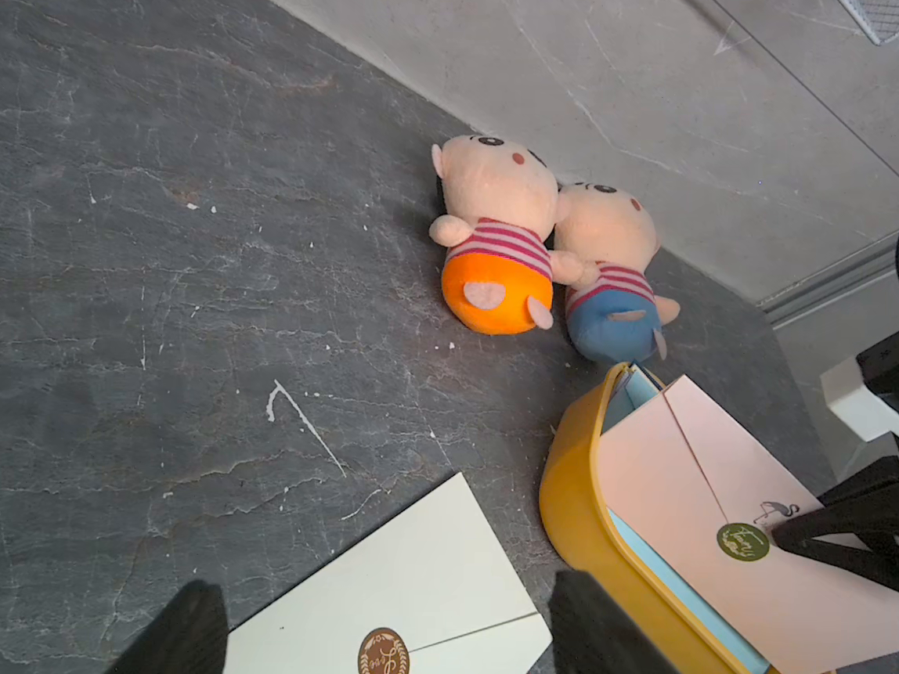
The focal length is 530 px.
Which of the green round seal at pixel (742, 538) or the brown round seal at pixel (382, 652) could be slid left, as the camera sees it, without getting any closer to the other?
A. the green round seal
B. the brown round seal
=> B
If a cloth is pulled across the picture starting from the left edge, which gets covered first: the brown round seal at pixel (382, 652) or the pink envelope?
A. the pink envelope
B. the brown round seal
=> B
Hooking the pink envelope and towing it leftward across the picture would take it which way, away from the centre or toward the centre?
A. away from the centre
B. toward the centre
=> B
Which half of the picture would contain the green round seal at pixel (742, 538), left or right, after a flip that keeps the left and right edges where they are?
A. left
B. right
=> B
